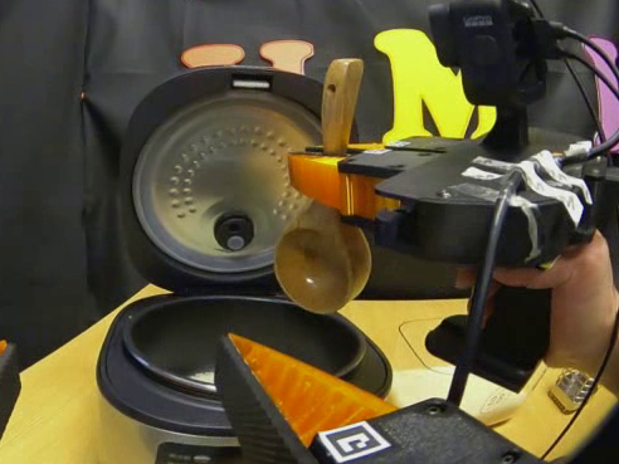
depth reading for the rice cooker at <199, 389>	8.7 inches.
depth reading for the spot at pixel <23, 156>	27.4 inches.
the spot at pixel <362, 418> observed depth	4.0 inches.
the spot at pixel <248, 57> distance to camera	31.5 inches.
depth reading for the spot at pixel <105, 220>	33.5 inches.
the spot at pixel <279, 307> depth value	15.3 inches.
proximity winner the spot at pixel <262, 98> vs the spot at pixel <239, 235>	The spot at pixel <262, 98>.
